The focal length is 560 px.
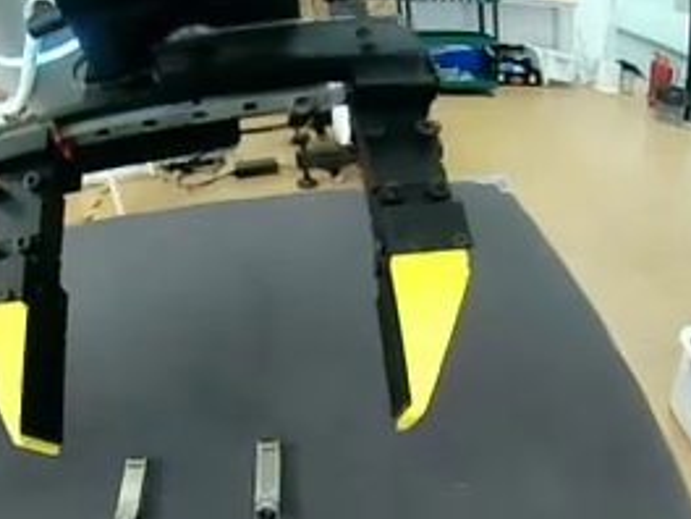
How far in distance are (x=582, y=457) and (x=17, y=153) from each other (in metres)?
0.347

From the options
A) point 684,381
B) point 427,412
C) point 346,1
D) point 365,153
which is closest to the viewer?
point 365,153

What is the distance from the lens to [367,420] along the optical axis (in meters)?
0.356

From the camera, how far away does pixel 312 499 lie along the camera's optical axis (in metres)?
0.305

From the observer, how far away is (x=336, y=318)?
44.9cm

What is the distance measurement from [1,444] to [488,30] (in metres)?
3.727

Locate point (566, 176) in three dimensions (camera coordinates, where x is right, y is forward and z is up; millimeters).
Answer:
(1025, 2405, 414)

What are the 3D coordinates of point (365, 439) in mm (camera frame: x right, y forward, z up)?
(14, 343, -114)

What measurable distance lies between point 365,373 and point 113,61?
29.2 cm

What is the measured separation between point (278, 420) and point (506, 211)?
365 mm

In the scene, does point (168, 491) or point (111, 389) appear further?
point (111, 389)

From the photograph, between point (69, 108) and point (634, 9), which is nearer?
point (69, 108)

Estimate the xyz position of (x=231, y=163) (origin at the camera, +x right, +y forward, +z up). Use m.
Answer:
(-0.510, 2.510, 0.453)

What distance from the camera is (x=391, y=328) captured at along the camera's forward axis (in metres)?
0.125

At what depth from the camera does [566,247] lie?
6.252ft

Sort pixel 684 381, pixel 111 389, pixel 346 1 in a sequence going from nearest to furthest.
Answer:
1. pixel 111 389
2. pixel 684 381
3. pixel 346 1

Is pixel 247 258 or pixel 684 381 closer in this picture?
pixel 247 258

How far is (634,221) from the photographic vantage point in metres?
2.072

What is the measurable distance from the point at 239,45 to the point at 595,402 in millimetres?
335

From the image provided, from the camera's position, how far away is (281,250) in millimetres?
540

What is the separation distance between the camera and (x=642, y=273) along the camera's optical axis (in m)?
1.770

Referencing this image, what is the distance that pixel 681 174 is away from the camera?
8.221ft

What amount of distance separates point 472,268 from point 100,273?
37.0cm
